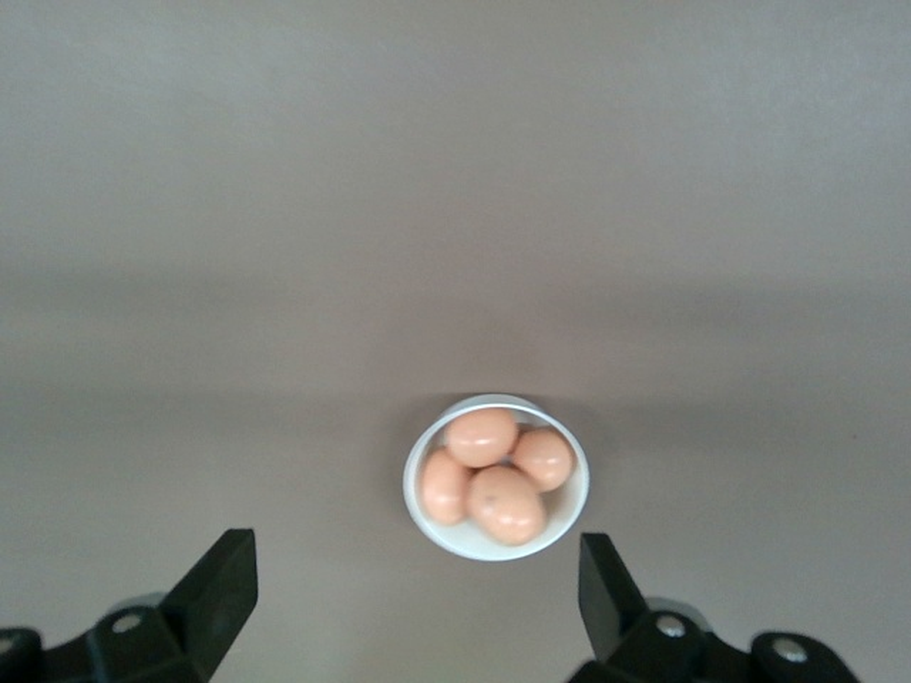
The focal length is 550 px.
**The gripper should line up with the orange-brown egg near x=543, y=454; which way should it move sideways?**
right

**Along the image's horizontal axis, which side of the bowl near x=463, y=539 do the jaws fall on?**
left

**After the gripper moves 10 in in its pointing direction, are the fingertips beyond the point level with the bowl near x=463, y=539?**
Yep

